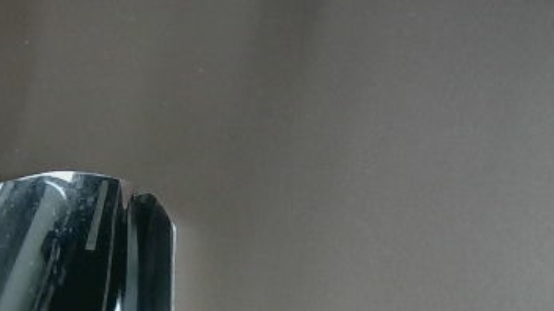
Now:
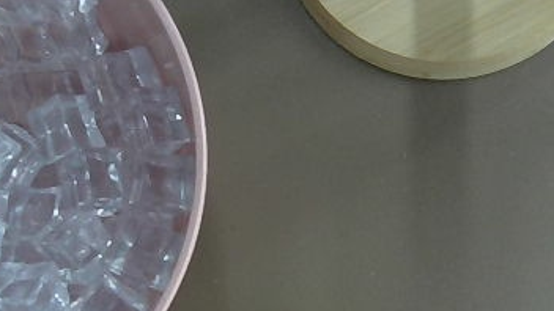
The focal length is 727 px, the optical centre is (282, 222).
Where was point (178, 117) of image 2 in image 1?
out of view
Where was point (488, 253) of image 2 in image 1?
[330, 74]
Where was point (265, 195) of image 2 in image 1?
out of view
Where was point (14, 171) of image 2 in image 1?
out of view
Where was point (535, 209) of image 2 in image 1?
[390, 38]
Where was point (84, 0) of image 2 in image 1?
out of view
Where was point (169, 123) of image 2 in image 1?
out of view
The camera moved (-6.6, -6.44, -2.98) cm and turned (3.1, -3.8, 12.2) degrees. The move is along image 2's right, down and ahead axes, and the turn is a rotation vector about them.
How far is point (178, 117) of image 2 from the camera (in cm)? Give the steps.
In image 1: out of view, so can't triangulate
Depth ≈ 28.9 cm
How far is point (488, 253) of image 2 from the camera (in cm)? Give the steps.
In image 1: (330, 74)
Lens distortion: small
Without the rotation = (330, 74) rotated by (-3.1, 3.8, -12.2) degrees = (349, 102)
Disparity in y = 102 - 253 = -151 px
Pixels from centre = 102 - 222 = -120 px
Depth = (focal length · move down - pixels from centre · move ahead) / disparity = (727 · (-6.44) - (-120) · (-2.98)) / (-151) = (-4681.88 - 357.6) / (-151) = -5039.48 / (-151) = 33.4 cm
